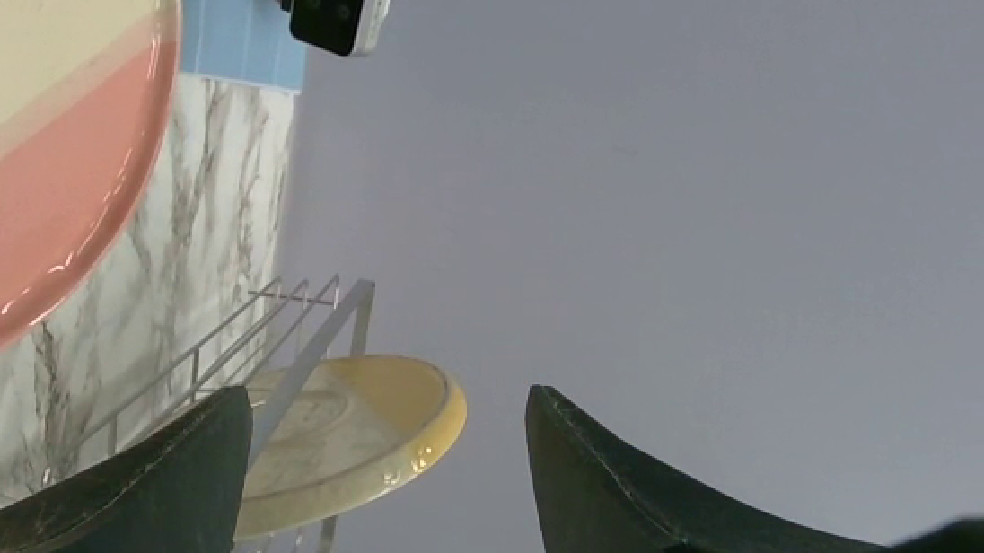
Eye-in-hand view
Does the cream-yellow plate located at column 370, row 419 lie on the left-hand or right-hand side of the gripper?
=> left
remaining end effector advance to the cream-yellow plate located at column 370, row 419?
=> 0.124 meters
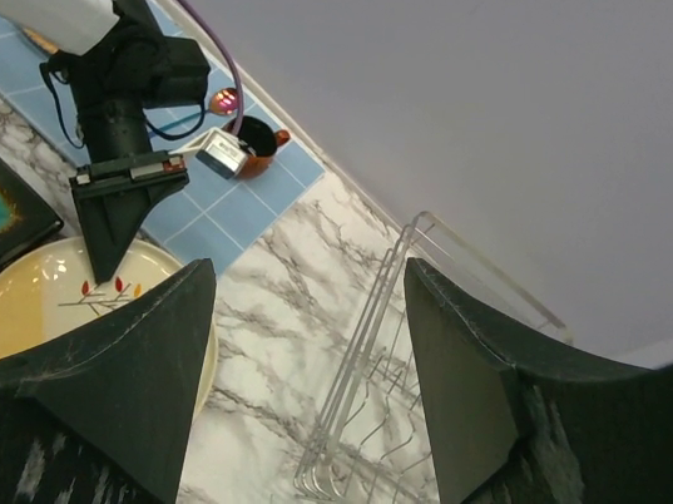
Does the cream-yellow plate located at column 44, row 296 lie on the left-hand or right-hand side of the gripper?
=> left
remaining end effector advance to the cream-yellow plate located at column 44, row 296?
=> 0.141 meters
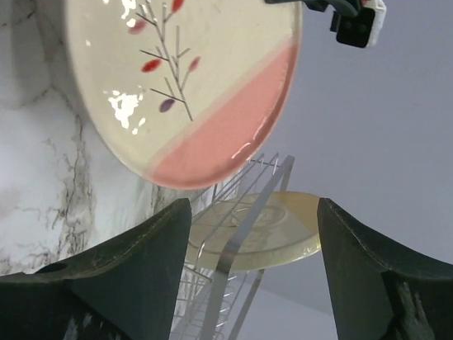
Does the rack located at column 206, row 327 lie on the left-hand or right-hand side of the gripper?
=> left
remaining end effector advance to the cream-yellow plate located at column 283, row 238?
=> 0.082 meters
